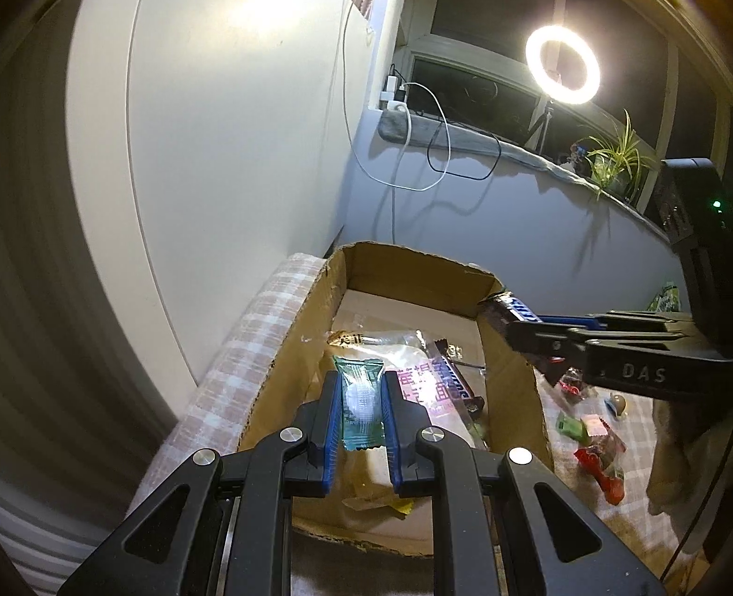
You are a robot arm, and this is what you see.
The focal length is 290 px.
The estimated depth of the spot at [422, 318] from the camera is 305 millimetres.
In camera coordinates, the spot at [151, 346] has a depth of 141 millimetres.
The actual distance between the spot at [355, 496] and the spot at [322, 445] is close to 82 millimetres.
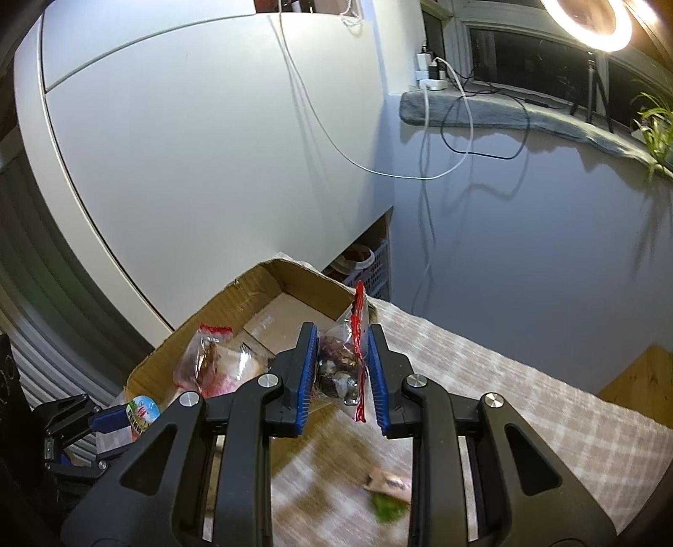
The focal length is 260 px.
The estimated depth of the spot at [348, 418] from the camera is 217 millimetres.
In camera coordinates, the spot at [238, 120] has a depth of 305 millimetres.
The actual distance between the spot at [171, 255] and the spot at [267, 143] is close to 217 millimetres.
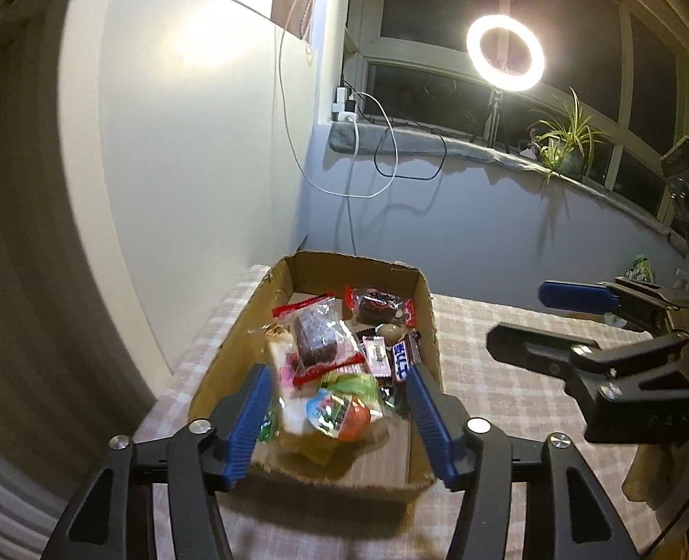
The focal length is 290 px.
The estimated depth of the spot at [384, 224] from the camera is 802 millimetres.
In camera coordinates, the spot at [135, 91] has a depth of 148 millimetres.
The actual distance between the spot at [583, 356] and the spot at [370, 223] is close to 754 millimetres.
